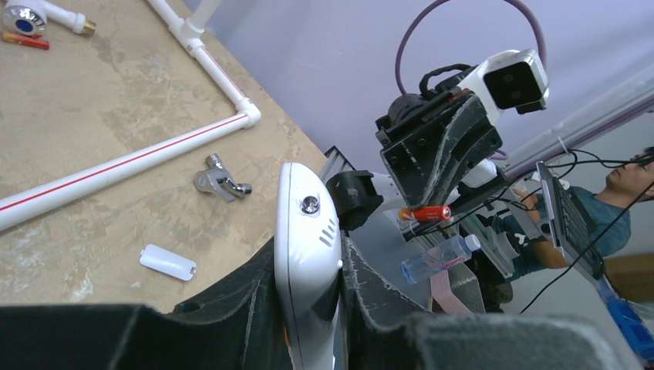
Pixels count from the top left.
- Quick one: depth of the metal fitting located at <219, 181>?
A) 0.747 m
B) 0.479 m
C) 1.164 m
D) 0.307 m
- B
- What is the depth value of the point at <29, 48>?
A) 0.402 m
B) 0.129 m
C) 0.275 m
D) 0.188 m
- A
- Camera-to-small white cover located at <167, 263> range?
A) 0.211 m
B) 0.381 m
C) 0.688 m
- B
- If I'm looking through this camera, how far away is the point at <133, 92>?
A) 1.395 m
B) 0.978 m
C) 0.686 m
D) 0.481 m
- D
- Range to the point at <147, 210>?
A) 0.214 m
B) 0.401 m
- B
- Q: distance between the small white cover located at <167, 263> and the metal fitting located at <219, 181>?
A) 0.140 m
B) 0.065 m
- A
- In terms of distance to the camera, which is greater: the point at <457, 169> or the point at <100, 74>?
A) the point at <100, 74>
B) the point at <457, 169>
- A
- depth from camera for the point at <593, 20>
A) 0.348 m
B) 0.635 m
- B
